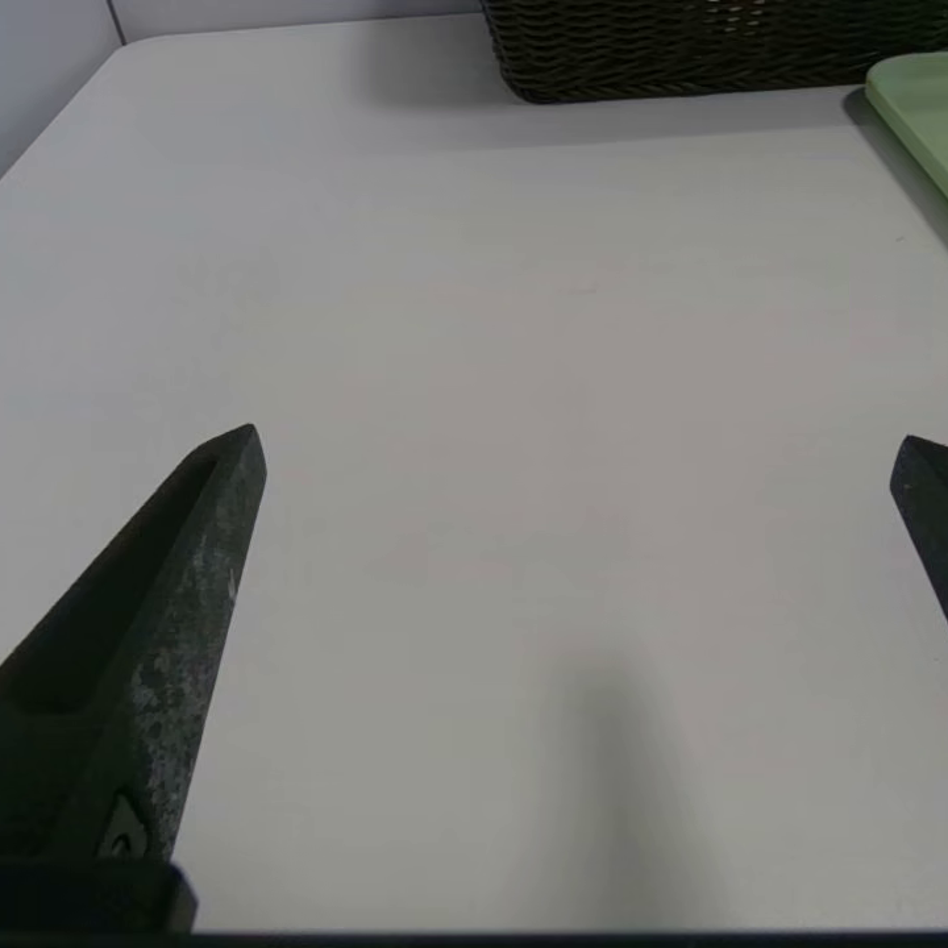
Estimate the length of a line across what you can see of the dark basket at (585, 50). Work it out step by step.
Real size ≈ 21.6 cm
Opposite edges: (497, 51), (930, 51)
Size in the image = 930 - 497 = 433 px
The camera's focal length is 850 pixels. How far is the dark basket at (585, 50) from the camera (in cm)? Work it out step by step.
Depth = focal length · real size / size in the image = 850 · 21.6 / 433 = 42.4 cm
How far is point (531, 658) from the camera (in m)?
0.20
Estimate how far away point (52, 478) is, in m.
0.26
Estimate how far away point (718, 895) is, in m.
0.16
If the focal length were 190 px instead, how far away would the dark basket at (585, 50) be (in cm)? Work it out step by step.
Depth = focal length · real size / size in the image = 190 · 21.6 / 433 = 9.5 cm
